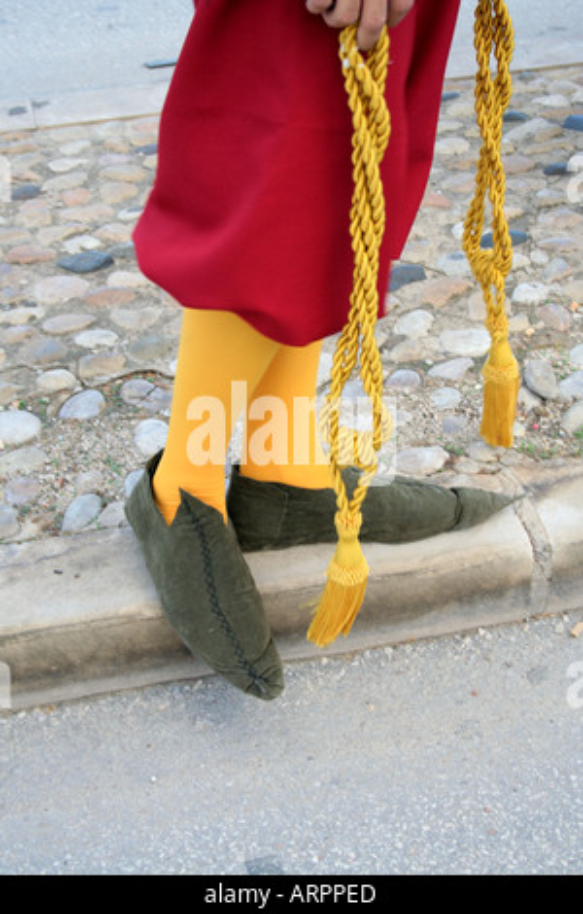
sensor-to-yellow tassel located at [341, 588] distance:
1.52 m
point [496, 704] z-depth:
1.68 m
the green pointed shoe located at [379, 512] camera distance:
1.75 m
point [222, 755] camera range:
1.64 m
depth order point [14, 664] vs point [162, 238] - farther:
point [14, 664]
the yellow tassel located at [341, 588]–the green pointed shoe located at [379, 512] distance:
0.24 m
straight-line distance point [162, 238] to point [496, 704]:
0.64 m
